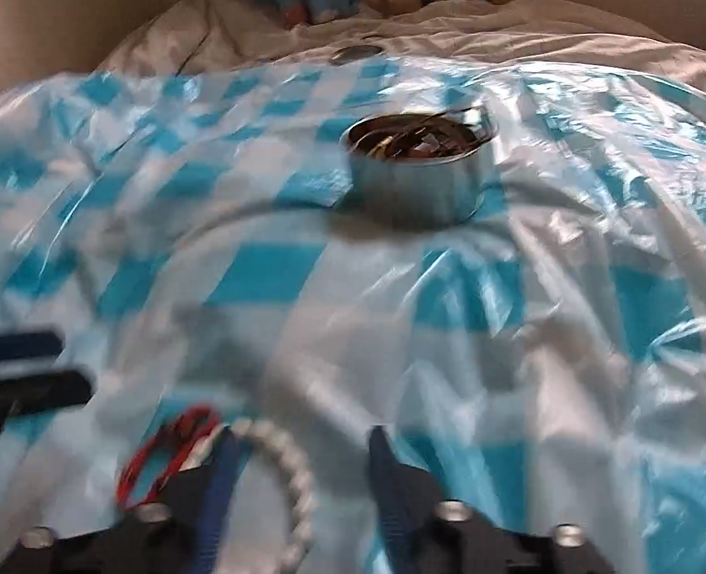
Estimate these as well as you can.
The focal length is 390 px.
Q: depth from camera for the spot at (39,481)
No need to be exact. Spell it out.
A: twelve centimetres
Q: depth from camera for the spot at (11,131)
No need to be exact. Spell it out.
A: thirty centimetres
Q: depth from camera for the spot at (184,284)
No need to be exact. Spell it out.
A: twenty-three centimetres
Q: depth from camera for the spot at (248,74)
No need to be exact. Spell it out.
A: fifty-nine centimetres
